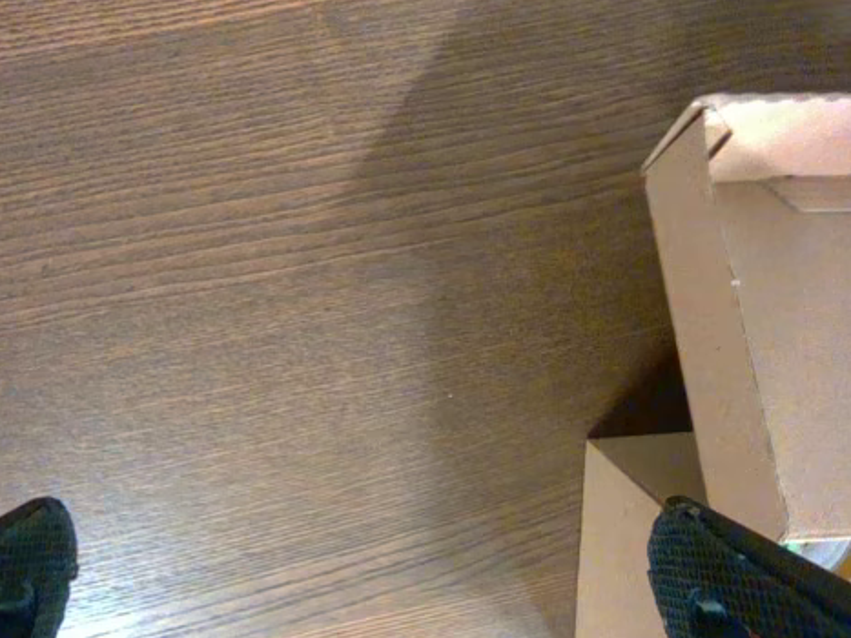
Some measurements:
finger alignment to the box @ (797, 181) - Right: 0.166 m / up: 0.020 m.
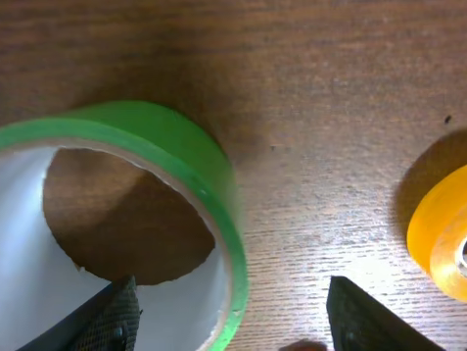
finger alignment to the green tape roll - Left: 0.025 m / up: 0.048 m.
